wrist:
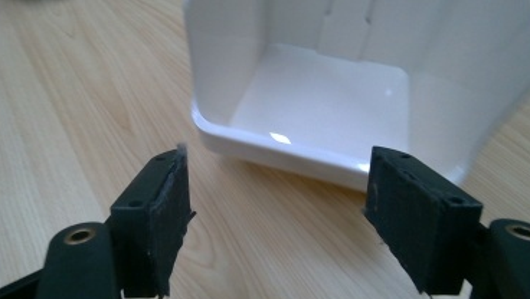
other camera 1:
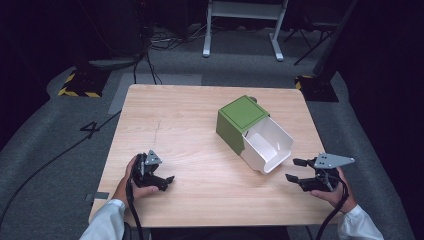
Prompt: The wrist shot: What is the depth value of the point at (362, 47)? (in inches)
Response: 10.9 inches

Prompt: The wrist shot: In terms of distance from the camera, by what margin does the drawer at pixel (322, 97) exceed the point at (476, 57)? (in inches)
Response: 2.7 inches

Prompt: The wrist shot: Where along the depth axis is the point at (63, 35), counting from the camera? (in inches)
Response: 11.6 inches

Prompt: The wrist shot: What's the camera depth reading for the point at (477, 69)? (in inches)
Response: 7.2 inches

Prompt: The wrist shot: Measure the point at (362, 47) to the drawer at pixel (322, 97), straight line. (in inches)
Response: 2.6 inches

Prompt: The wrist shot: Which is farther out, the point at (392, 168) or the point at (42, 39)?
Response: the point at (42, 39)

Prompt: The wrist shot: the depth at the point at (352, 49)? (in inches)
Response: 11.0 inches

